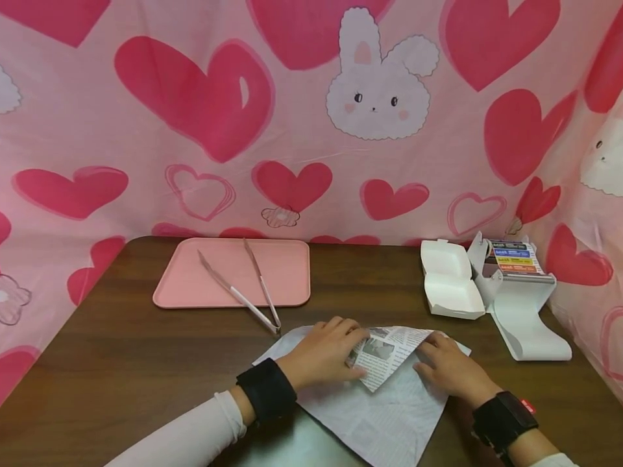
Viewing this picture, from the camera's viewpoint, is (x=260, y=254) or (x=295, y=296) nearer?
(x=295, y=296)

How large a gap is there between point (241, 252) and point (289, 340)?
0.860ft

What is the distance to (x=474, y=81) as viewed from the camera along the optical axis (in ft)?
1.560

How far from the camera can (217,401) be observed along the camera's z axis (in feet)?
1.260

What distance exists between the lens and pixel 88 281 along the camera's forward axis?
0.663 m

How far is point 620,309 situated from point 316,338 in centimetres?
52.0

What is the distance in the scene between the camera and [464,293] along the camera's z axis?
2.150ft

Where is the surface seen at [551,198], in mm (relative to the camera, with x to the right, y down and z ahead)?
(578, -94, 667)

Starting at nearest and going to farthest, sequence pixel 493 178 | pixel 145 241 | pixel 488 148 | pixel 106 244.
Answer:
pixel 488 148
pixel 493 178
pixel 106 244
pixel 145 241

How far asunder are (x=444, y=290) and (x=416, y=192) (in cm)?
25.2

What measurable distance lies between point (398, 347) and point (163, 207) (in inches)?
22.92

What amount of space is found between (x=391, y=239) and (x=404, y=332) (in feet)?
1.080

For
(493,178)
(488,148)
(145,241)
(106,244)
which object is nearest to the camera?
(488,148)

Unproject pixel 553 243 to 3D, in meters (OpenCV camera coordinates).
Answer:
(0.548, 0.025, 0.625)

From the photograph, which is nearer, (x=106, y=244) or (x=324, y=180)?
(x=324, y=180)

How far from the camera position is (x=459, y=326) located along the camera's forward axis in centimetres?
60.8

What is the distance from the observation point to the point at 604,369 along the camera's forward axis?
0.508 metres

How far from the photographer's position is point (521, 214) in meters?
0.774

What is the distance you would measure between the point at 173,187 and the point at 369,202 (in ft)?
1.376

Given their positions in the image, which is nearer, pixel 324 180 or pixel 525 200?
pixel 324 180

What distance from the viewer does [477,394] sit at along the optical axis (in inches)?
15.86

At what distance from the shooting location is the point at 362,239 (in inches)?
31.98

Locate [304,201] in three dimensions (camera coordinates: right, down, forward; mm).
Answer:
(-14, -79, 680)
